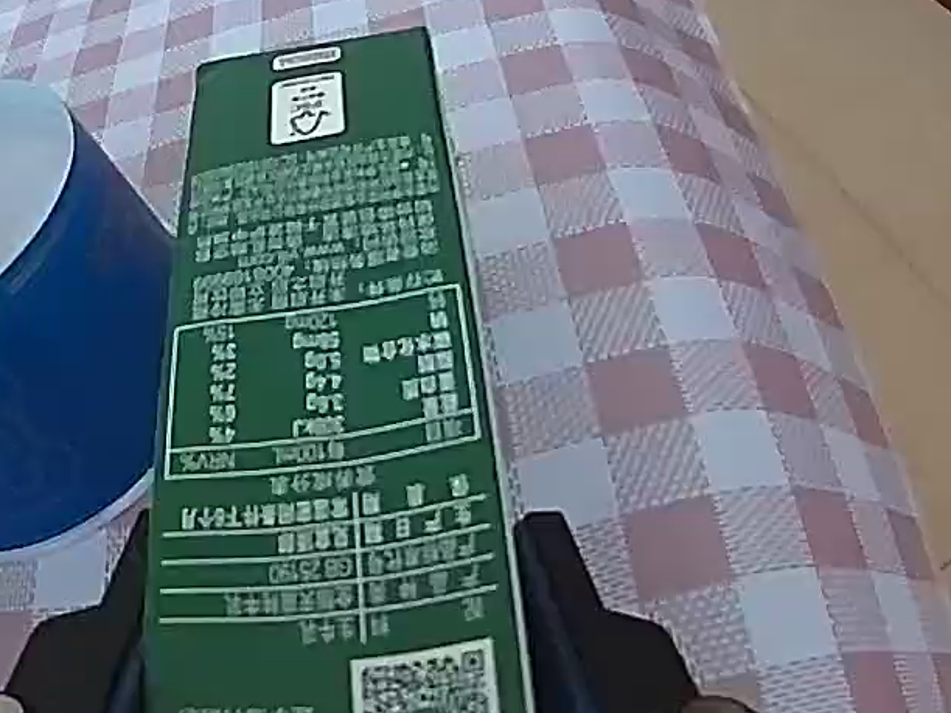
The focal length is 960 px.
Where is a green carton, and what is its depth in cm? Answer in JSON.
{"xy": [337, 709], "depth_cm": 8.4}
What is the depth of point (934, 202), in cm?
68.7
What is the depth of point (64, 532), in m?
0.165
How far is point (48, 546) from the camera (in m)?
0.164
